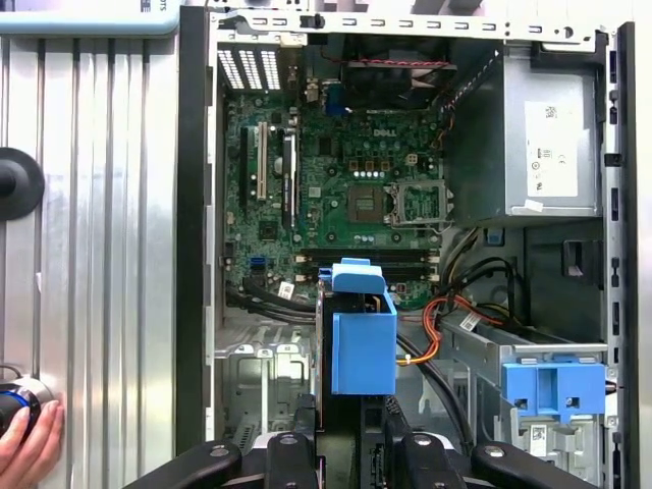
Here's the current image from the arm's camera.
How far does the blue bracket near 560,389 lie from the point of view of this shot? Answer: Approx. 31.1 cm
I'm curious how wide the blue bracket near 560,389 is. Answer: Approx. 4.3 cm
